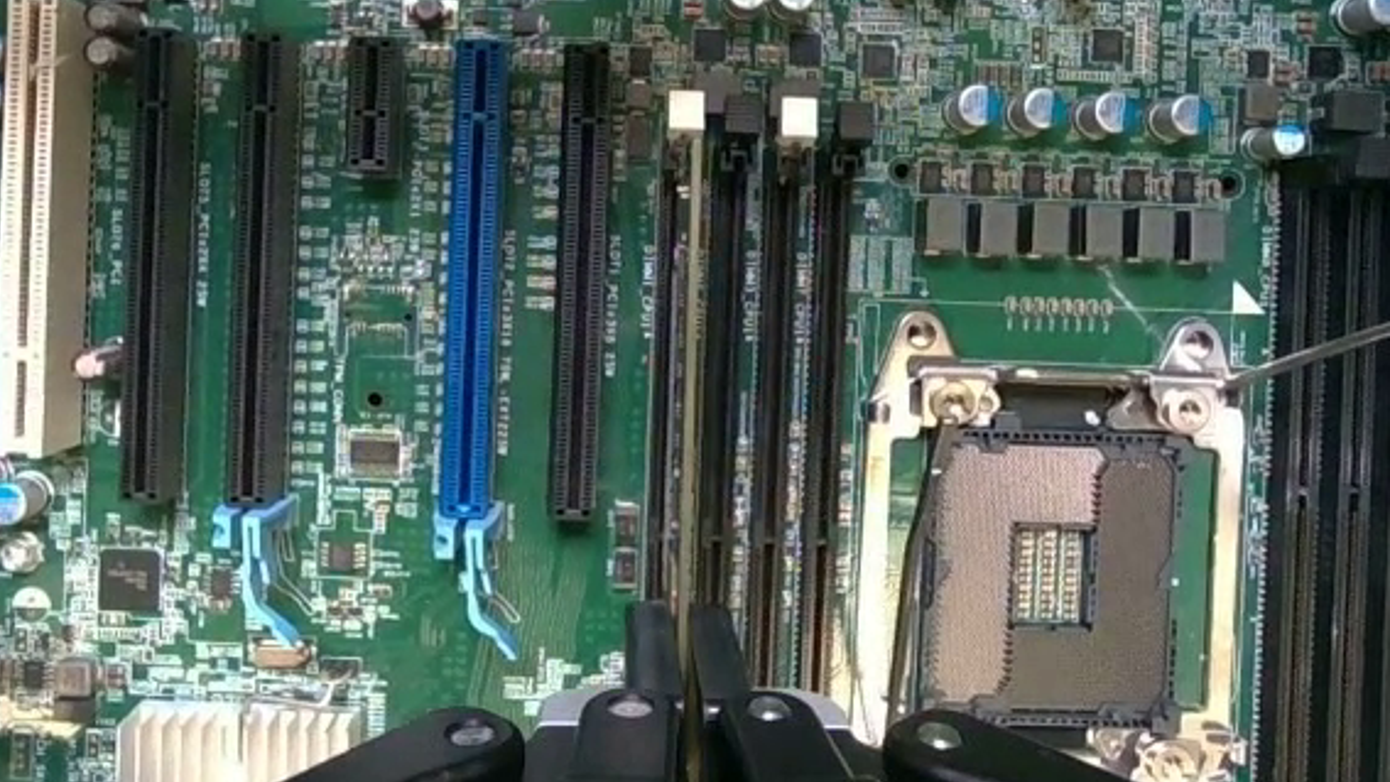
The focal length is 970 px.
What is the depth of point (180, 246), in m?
0.19
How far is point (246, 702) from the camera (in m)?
0.19
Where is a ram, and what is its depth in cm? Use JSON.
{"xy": [685, 359], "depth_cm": 19.0}
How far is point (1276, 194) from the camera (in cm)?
19.3
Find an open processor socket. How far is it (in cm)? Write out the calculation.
Position in the image: (1040, 565)
Opposite edges: (862, 552), (1240, 562)
Size in pixels = sqrt((1240 - 862)^2 + (562 - 552)^2) = 378 px
Real size ≈ 7.7 cm
Distance = focal length * real size / size in pixels = 970 * 7.7 / 378 = 19.8 cm
